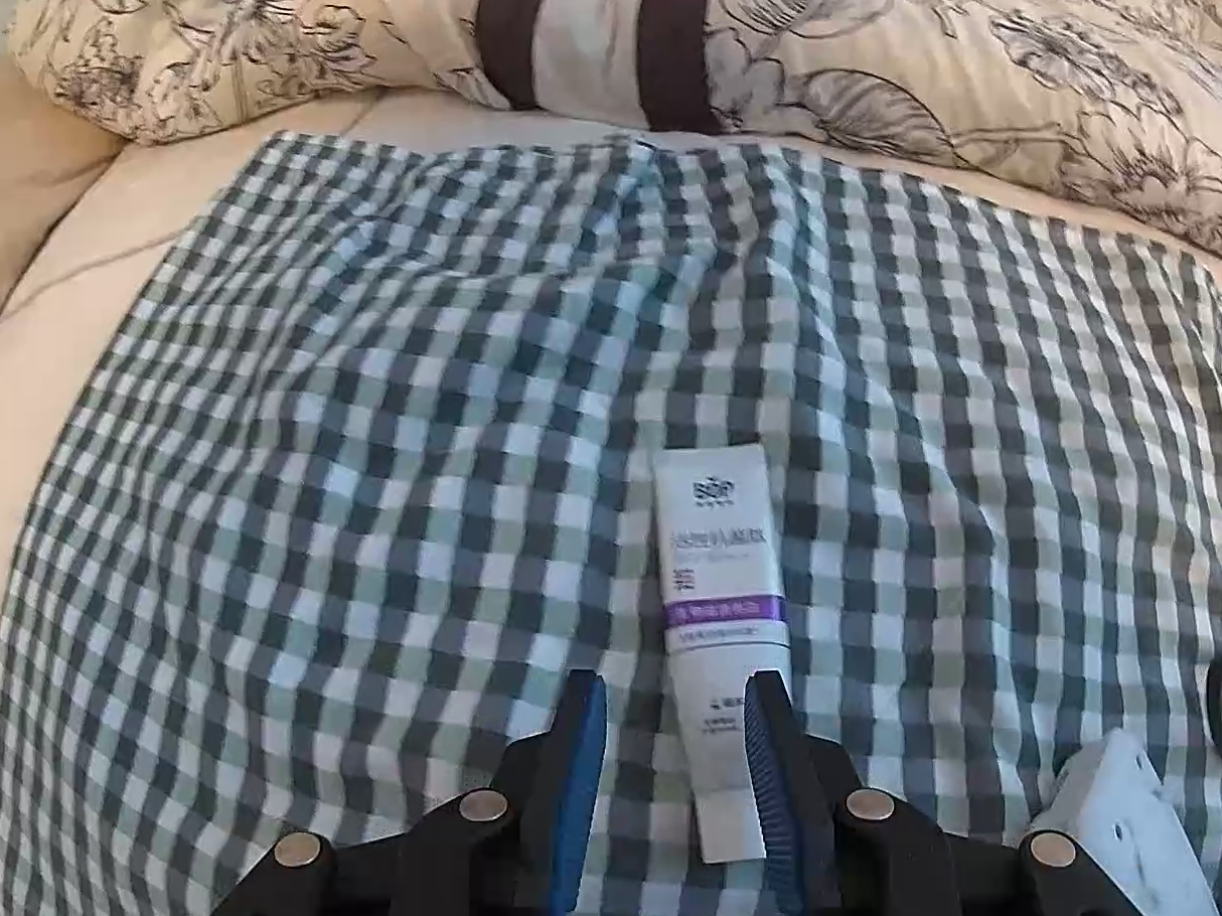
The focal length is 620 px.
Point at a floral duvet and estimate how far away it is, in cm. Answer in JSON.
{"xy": [796, 16], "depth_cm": 20.9}
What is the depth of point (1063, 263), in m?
0.216
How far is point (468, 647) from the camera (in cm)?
15.5
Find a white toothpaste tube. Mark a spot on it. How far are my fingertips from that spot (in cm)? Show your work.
Where the fingertips would meet: at (670, 694), depth ~ 13.1 cm
White toothpaste tube: at (721, 640), depth ~ 15.1 cm
Forward = object depth - fingertip depth = 15.1 - 13.1 = 2.0 cm
Right of the fingertips ~ 1.3 cm
Down from the fingertips ~ -0.8 cm
Straight-line distance = sqrt(forward**2 + right**2 + down**2) = sqrt(2.0**2 + 1.3**2 + (-0.8)**2) = 2.5 cm
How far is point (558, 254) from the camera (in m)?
0.214
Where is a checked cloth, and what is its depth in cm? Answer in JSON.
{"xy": [343, 499], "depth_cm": 16.9}
